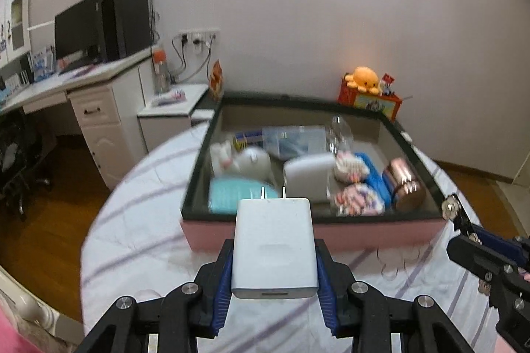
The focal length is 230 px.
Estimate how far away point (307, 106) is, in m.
0.348
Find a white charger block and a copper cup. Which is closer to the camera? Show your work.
White charger block: at (274, 253), depth ~ 9.8 cm
Copper cup: at (405, 185), depth ~ 24.0 cm
Depths: 9.8 < 24.0
Closer to the camera: white charger block
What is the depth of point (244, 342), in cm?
14.8
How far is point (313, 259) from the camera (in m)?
0.097
